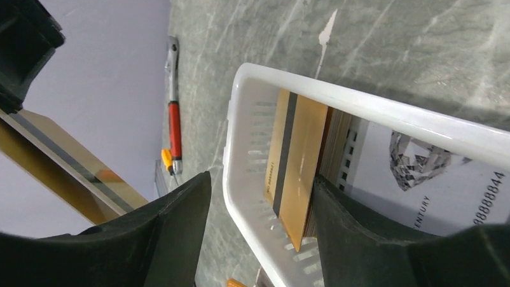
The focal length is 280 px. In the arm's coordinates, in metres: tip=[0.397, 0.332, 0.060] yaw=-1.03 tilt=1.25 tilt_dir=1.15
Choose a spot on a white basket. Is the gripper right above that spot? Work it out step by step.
White basket: at (475, 140)
Going straight down, the gripper lands at: (295, 176)
Error right in the picture: about 0.101 m
Error up in the picture: about 0.018 m
Picture right, in the arm's axes = (cos(yaw), sin(yaw)) = (cos(-1.03), sin(-1.03)) = (0.515, -0.857)
Picture up, in the arm's axes = (-sin(yaw), cos(yaw)) = (0.857, 0.515)
Move = error right * picture right + error up * picture up = 0.101 * (0.515, -0.857) + 0.018 * (0.857, 0.515) = (0.067, -0.077) m
Target = tip + move = (0.397, 0.332) + (0.067, -0.077) = (0.464, 0.255) m
Length of the move = sqrt(0.067^2 + (-0.077)^2) = 0.102 m
Lined up (within 0.02 m)? 0.102 >= 0.02, so no
